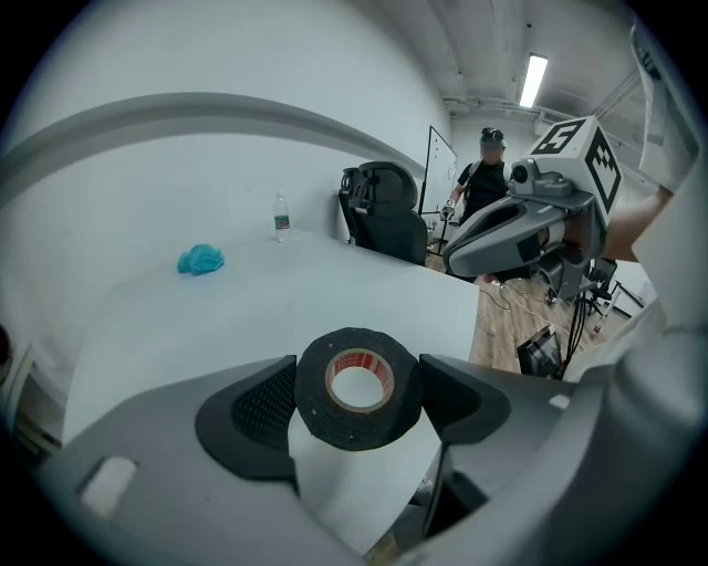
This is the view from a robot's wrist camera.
* **the roll at (357, 427) z-depth:** 7 centimetres
* **measured depth of the spot at pixel (258, 144):** 68 centimetres
* **closest between the spot at pixel (311, 281) and the spot at pixel (294, 221):** the spot at pixel (311, 281)
